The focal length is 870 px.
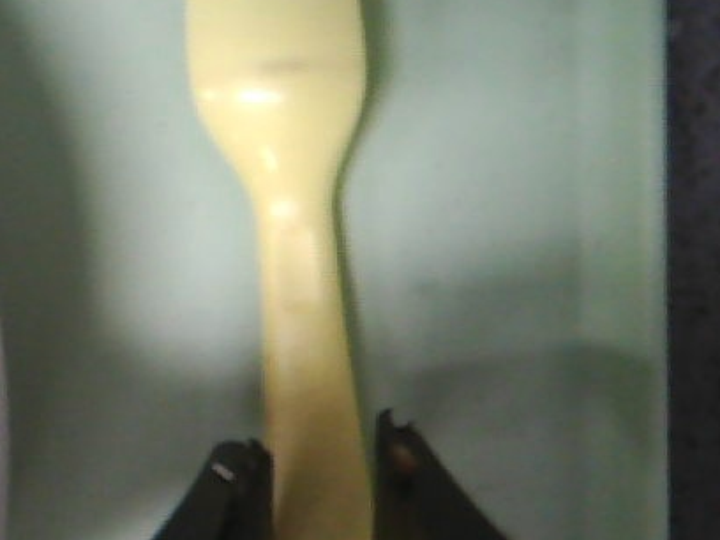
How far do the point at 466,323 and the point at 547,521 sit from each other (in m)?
0.033

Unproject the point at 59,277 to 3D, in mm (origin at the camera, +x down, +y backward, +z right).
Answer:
(1, -140, -49)

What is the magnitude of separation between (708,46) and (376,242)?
57 mm

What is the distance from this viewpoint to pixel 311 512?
0.418 ft

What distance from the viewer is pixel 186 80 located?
0.136 metres

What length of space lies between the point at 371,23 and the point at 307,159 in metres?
0.024

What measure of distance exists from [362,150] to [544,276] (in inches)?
1.33

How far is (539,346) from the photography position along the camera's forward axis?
13.6 centimetres

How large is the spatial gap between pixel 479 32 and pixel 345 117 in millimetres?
25

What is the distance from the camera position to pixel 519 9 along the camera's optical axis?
0.436 ft

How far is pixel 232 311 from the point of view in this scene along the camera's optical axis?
5.44 inches

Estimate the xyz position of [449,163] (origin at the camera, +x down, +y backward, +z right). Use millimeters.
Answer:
(-16, -135, 14)

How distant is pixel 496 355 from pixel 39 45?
8.8cm

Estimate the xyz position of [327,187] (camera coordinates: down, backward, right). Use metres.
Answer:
(-0.012, -0.130, -0.005)

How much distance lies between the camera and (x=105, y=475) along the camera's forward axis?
14.1 centimetres

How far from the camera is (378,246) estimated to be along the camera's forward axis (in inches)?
5.37

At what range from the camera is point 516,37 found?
133 mm

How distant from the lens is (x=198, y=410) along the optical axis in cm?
14.0
